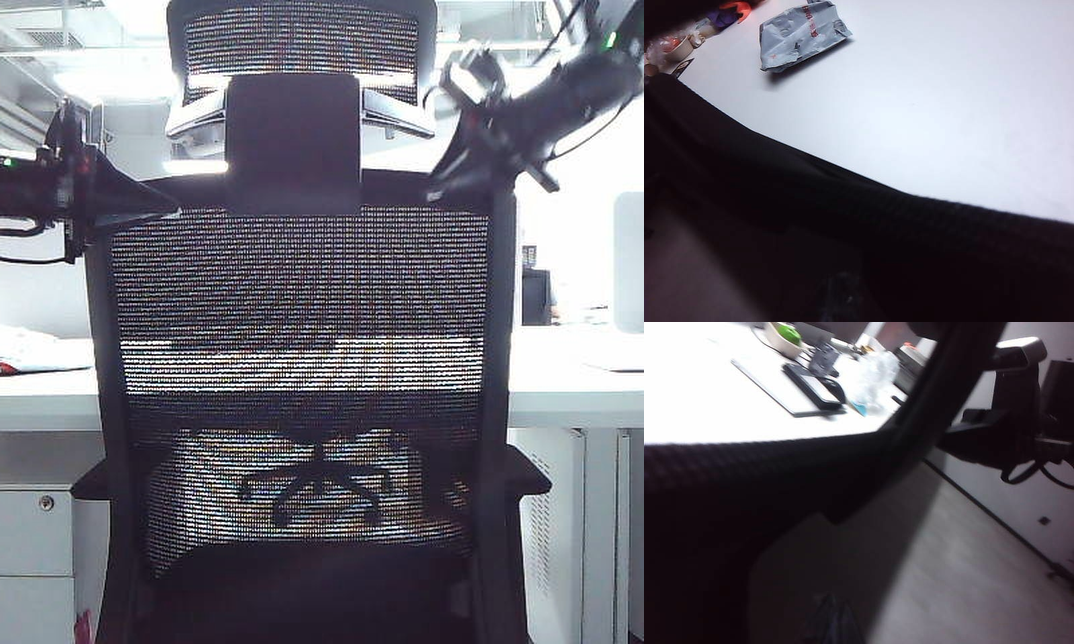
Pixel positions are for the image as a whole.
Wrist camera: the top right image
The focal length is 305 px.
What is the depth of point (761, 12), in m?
1.118
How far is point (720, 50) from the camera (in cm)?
106.0
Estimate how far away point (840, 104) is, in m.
0.541
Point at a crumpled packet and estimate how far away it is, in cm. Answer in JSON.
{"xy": [802, 34], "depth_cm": 71.0}
